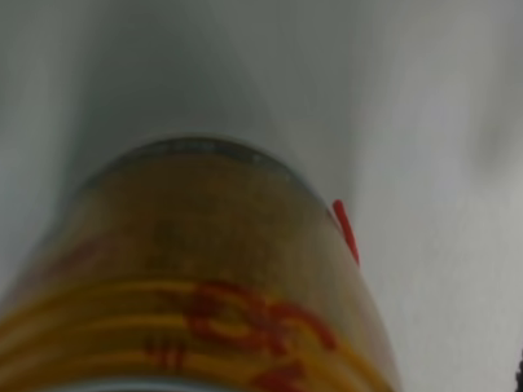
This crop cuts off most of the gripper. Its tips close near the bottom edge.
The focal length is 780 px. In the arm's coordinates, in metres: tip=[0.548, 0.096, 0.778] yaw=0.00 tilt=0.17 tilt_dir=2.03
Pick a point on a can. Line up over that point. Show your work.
Can: at (196, 299)
Spot straight below the gripper: (217, 267)
Gap right in the picture ≈ 0.000 m
Gap up in the picture ≈ 0.026 m, after correcting for the viewing angle (in raw pixels, the point is below the landing spot)
Picture right, in the arm's axes = (cos(yaw), sin(yaw)) = (cos(0.00), sin(0.00)) = (1.000, 0.000)
Picture up, in the arm's axes = (-sin(yaw), cos(yaw)) = (0.000, 1.000)
Move = gap right × picture right + gap up × picture up = 0.000 × (1.000, 0.000) + 0.026 × (0.000, 1.000) = (0.000, 0.026) m
Goal = tip + move = (0.548, 0.096) + (0.000, 0.026) = (0.548, 0.122) m
Distance to move = √(0.000² + 0.026²) = 0.026 m
Lined up already (within 0.02 m)? 0.026 ≥ 0.02, so no
